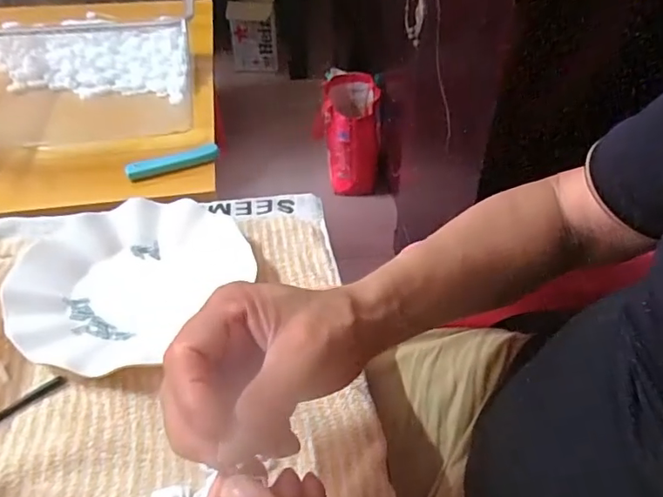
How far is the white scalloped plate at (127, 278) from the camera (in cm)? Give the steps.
Edges: (2, 283), (253, 281)
True size ~ 21.0 cm
Apparent size = sqrt((253 - 2)**2 + (283 - 281)**2) = 251 px
Focal length ~ 530 px
Distance = focal length * true size / apparent size = 530 * 21.0 / 251 = 44.3 cm
